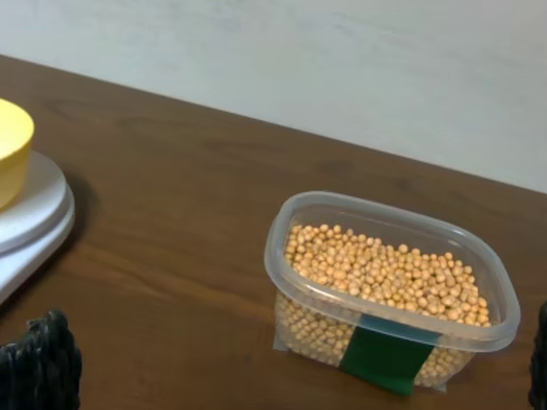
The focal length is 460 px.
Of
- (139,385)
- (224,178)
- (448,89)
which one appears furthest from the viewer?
(448,89)

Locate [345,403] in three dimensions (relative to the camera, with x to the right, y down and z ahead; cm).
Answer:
(4.4, 12.1, 28.0)

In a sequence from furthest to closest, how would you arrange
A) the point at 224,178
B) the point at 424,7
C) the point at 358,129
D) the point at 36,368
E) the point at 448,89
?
the point at 358,129
the point at 448,89
the point at 424,7
the point at 224,178
the point at 36,368

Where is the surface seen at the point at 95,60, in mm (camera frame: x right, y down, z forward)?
(-235, -192, 613)

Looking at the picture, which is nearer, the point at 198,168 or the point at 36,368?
the point at 36,368

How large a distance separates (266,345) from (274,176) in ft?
0.756

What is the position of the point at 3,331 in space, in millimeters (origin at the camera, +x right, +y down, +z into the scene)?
(-164, 77, 287)

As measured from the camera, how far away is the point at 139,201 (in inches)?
16.66

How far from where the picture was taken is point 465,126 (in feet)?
1.932

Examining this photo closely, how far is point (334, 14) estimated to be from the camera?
54.1 centimetres

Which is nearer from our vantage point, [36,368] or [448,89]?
[36,368]

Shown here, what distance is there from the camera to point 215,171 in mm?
490

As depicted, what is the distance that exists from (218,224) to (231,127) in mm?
213

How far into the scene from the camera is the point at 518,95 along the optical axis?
0.559 meters

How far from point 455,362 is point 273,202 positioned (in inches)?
9.22

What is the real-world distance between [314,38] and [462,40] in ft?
0.588

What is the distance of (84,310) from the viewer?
310 mm

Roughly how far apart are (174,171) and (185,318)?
7.82 inches

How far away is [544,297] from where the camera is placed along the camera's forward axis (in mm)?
414

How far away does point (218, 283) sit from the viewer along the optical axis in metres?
0.351

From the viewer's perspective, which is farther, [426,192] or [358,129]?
[358,129]

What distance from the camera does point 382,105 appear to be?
59.1 cm

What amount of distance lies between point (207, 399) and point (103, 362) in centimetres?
6.6
